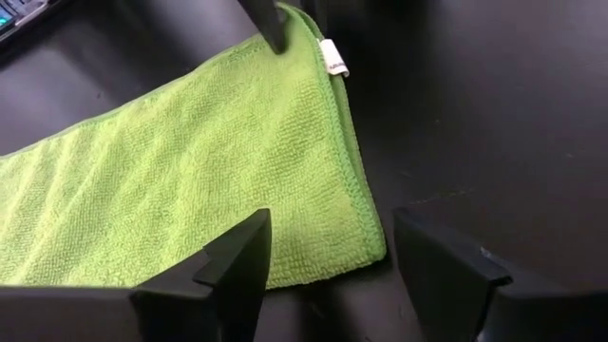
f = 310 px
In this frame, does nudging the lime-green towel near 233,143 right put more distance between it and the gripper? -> no
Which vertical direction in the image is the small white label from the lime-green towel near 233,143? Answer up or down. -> up
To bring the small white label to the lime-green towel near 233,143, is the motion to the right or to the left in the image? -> left
